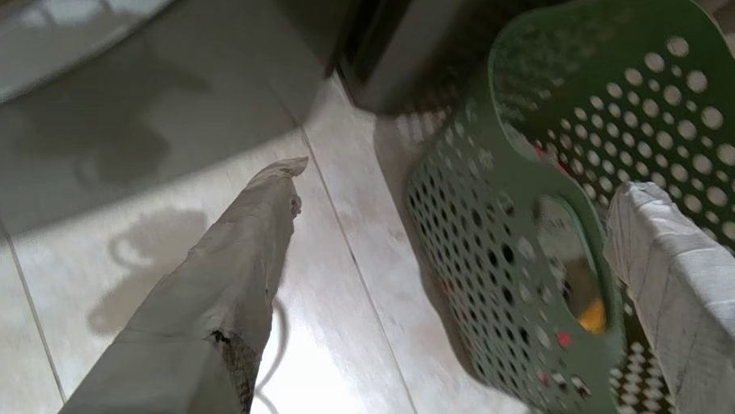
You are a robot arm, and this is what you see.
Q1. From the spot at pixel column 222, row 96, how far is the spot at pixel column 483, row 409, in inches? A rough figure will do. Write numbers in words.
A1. nineteen inches

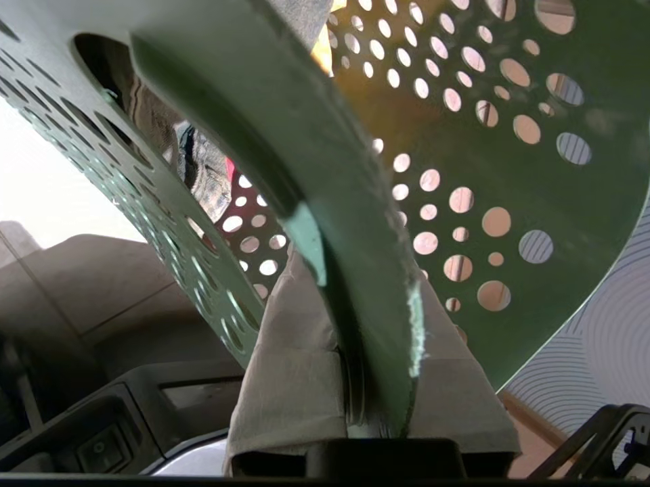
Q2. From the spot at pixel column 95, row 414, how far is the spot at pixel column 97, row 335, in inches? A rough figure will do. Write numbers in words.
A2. nine inches

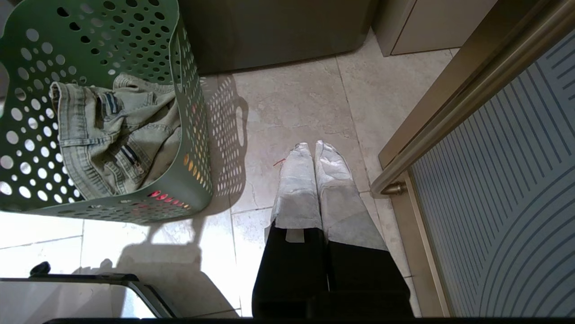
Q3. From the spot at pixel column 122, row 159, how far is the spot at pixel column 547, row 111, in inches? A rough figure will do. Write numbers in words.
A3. twenty-five inches

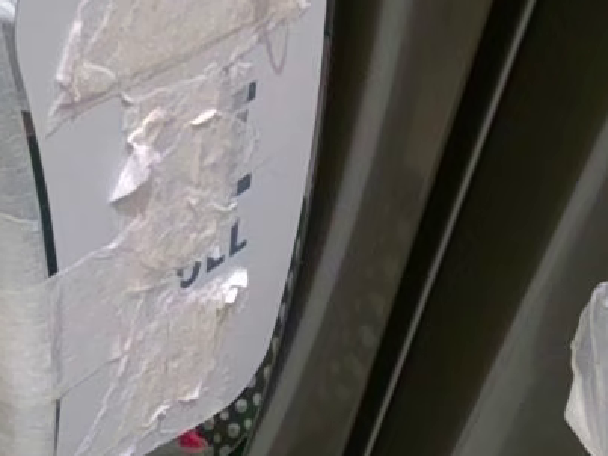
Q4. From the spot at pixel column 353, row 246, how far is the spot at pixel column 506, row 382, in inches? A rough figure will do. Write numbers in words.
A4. three inches

